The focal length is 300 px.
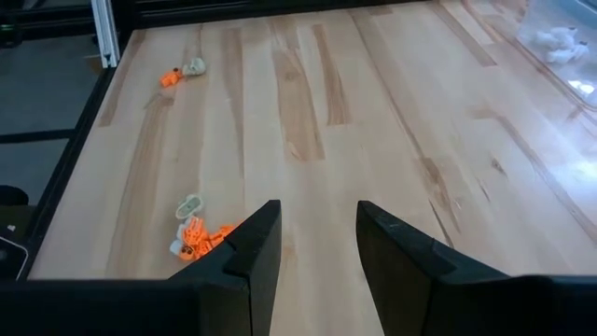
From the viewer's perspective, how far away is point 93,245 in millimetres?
273

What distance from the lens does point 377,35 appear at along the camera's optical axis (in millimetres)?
472

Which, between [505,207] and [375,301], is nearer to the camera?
[375,301]

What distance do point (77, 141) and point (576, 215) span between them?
1.714ft

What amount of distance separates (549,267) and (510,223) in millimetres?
42

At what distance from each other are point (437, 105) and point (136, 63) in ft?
1.401

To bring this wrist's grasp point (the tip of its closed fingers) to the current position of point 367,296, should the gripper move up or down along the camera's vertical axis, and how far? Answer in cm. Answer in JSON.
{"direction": "down", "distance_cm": 8.2}

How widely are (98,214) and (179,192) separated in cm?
7.9

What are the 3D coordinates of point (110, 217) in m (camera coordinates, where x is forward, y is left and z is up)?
(0.290, 0.178, -0.048)

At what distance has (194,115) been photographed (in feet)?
1.232

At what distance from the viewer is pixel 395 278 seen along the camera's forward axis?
7.5cm

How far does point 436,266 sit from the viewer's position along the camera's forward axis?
63mm

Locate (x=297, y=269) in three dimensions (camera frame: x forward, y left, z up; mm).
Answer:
(252, -1, -85)

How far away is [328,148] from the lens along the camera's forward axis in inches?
13.09

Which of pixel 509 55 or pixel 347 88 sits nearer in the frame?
pixel 347 88

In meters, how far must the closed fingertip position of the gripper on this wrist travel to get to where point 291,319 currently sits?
0.154

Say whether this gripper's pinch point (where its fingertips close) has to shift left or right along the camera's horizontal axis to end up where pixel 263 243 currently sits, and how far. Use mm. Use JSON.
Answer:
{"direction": "left", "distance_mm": 18}

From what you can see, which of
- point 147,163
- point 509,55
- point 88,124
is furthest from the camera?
point 509,55

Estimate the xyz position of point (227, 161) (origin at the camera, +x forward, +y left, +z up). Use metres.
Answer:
(0.326, 0.074, 0.006)

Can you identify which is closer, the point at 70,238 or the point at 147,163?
the point at 70,238

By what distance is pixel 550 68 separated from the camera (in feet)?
1.315

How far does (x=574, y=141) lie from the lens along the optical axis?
1.063ft

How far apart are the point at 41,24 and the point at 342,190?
0.583 meters

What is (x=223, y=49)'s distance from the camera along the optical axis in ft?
1.531

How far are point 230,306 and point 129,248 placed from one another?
0.268m

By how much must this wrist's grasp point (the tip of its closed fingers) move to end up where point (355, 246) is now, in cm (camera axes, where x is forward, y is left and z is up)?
(15.3, -4.1, -5.0)

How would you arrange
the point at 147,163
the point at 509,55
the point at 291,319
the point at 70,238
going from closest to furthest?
the point at 291,319 < the point at 70,238 < the point at 147,163 < the point at 509,55
